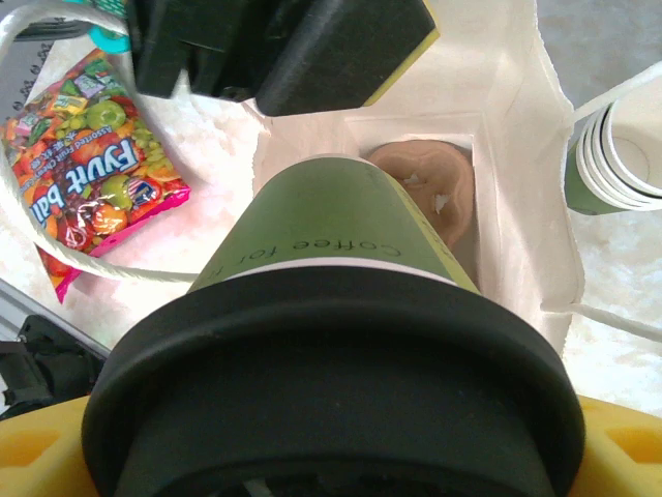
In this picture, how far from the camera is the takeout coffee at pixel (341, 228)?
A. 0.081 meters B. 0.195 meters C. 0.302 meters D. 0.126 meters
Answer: A
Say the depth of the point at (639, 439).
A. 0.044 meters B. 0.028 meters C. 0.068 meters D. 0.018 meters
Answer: C
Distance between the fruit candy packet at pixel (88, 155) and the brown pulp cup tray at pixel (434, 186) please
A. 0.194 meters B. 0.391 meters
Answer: B
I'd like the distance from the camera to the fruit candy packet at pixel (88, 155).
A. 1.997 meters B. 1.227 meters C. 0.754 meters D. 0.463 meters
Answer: D
